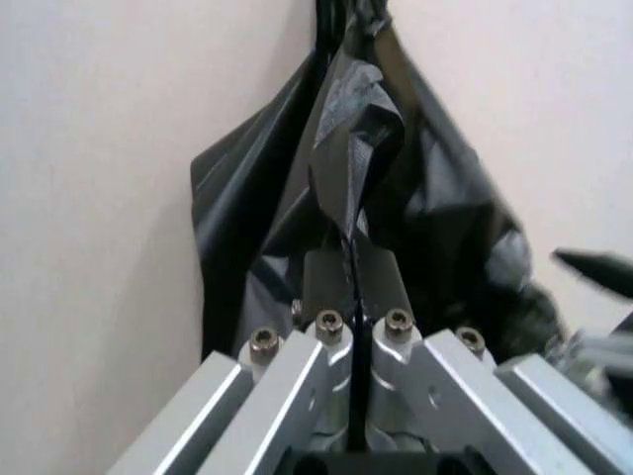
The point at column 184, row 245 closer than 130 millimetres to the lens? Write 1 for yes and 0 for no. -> 0
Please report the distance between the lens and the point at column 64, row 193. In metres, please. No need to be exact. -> 0.21 metres
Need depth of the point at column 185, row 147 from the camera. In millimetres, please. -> 242 millimetres
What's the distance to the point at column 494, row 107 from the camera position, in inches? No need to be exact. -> 15 inches
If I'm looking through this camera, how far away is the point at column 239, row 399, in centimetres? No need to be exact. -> 8 centimetres
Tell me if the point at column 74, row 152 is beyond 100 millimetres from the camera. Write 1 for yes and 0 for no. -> 1
